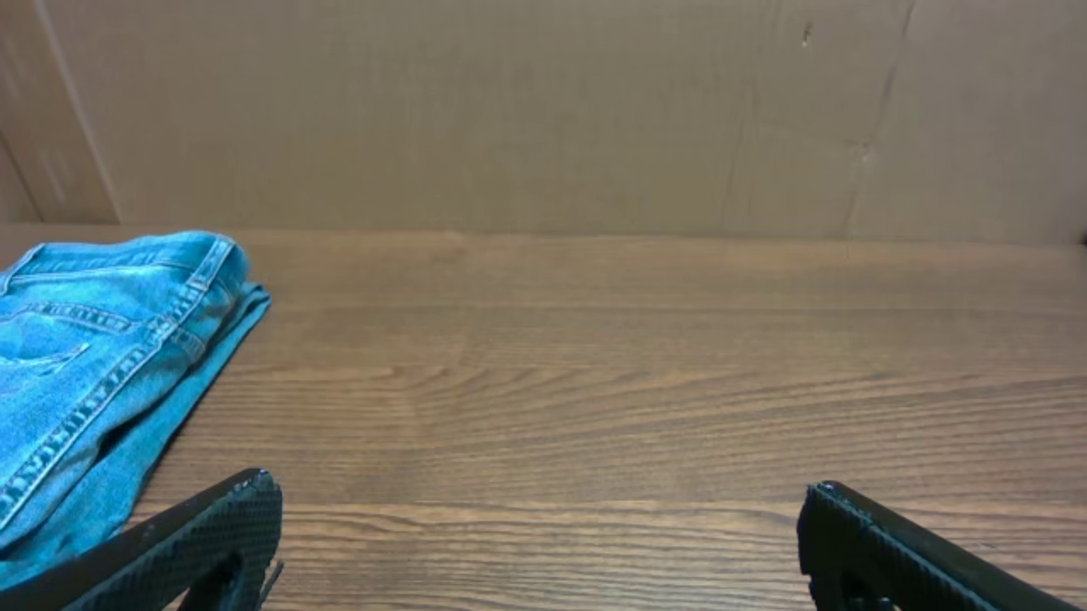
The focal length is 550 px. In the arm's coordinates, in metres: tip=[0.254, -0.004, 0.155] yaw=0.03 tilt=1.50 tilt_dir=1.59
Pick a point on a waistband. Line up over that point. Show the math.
Waistband: pixel (206, 253)
Going straight down, the gripper lands: below the picture
Error right in the picture ≈ -0.233 m
Error up in the picture ≈ 0.287 m
Picture right, in the arm's axes = (cos(yaw), sin(yaw)) = (cos(0.03), sin(0.03)) = (1.000, 0.030)
Picture up, in the arm's axes = (-sin(yaw), cos(yaw)) = (-0.030, 1.000)
Move = error right * picture right + error up * picture up = -0.233 * (1.000, 0.030) + 0.287 * (-0.030, 1.000) = (-0.242, 0.280) m
Target = tip + move = (0.254, -0.004) + (-0.242, 0.280) = (0.012, 0.276) m
Distance to move = sqrt((-0.242)^2 + 0.280^2) = 0.370 m
Lined up before moving (within 0.02 m)? 0.370 >= 0.02, so no
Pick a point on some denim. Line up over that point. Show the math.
Denim: pixel (129, 314)
Going straight down, the gripper lands: below the picture
Error right in the picture ≈ -0.263 m
Error up in the picture ≈ 0.239 m
Picture right, in the arm's axes = (cos(yaw), sin(yaw)) = (cos(0.03), sin(0.03)) = (1.000, 0.030)
Picture up, in the arm's axes = (-sin(yaw), cos(yaw)) = (-0.030, 1.000)
Move = error right * picture right + error up * picture up = -0.263 * (1.000, 0.030) + 0.239 * (-0.030, 1.000) = (-0.270, 0.231) m
Target = tip + move = (0.254, -0.004) + (-0.270, 0.231) = (-0.016, 0.227) m
Distance to move = sqrt((-0.270)^2 + 0.231^2) = 0.355 m
Lined up before moving (within 0.02 m)? 0.355 >= 0.02, so no
